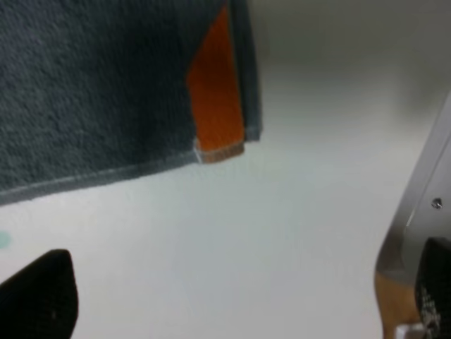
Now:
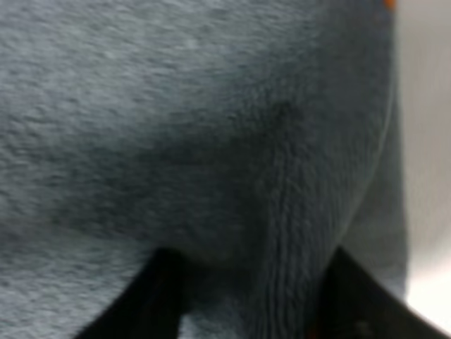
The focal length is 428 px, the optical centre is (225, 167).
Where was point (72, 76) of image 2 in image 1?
out of view
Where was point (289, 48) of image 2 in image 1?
out of view
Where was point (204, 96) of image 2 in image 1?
out of view
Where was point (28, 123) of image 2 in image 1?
out of view
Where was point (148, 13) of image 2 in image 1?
out of view
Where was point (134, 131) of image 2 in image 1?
out of view
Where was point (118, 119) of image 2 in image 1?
out of view
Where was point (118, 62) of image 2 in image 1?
out of view
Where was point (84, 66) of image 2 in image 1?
out of view
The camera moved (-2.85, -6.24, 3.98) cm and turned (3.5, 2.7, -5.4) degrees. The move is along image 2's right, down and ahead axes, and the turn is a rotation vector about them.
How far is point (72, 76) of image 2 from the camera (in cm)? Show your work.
In image 1: out of view, so can't triangulate
Depth ≈ 10.0 cm
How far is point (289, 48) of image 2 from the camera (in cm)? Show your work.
In image 1: out of view, so can't triangulate
Depth ≈ 10.5 cm
